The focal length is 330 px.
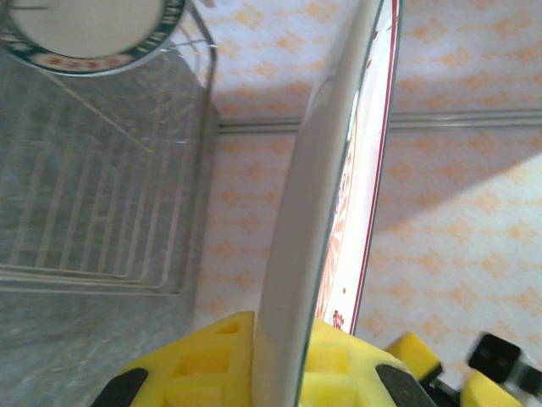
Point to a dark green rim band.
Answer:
[146, 46]

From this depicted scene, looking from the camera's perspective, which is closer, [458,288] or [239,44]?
[239,44]

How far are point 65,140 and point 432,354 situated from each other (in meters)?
0.465

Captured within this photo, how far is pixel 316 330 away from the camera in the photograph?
77mm

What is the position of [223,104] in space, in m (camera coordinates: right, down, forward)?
(-0.112, -0.254, 0.849)

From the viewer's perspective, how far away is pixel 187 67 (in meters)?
0.694

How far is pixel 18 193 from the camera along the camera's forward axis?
339mm

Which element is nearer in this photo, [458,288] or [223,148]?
[458,288]

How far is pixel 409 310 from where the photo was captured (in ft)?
2.390

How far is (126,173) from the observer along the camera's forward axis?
508mm

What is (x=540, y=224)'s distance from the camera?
71.3 cm

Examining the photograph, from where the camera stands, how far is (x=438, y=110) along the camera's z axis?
78.9 cm

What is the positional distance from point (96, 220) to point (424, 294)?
0.668 metres

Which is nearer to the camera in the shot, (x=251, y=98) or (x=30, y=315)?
(x=30, y=315)

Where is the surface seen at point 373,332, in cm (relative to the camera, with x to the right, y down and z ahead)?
(23.5, 28.4, 73.3)

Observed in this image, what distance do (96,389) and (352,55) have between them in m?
0.549

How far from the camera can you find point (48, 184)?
374 millimetres

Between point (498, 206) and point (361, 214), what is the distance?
731 mm
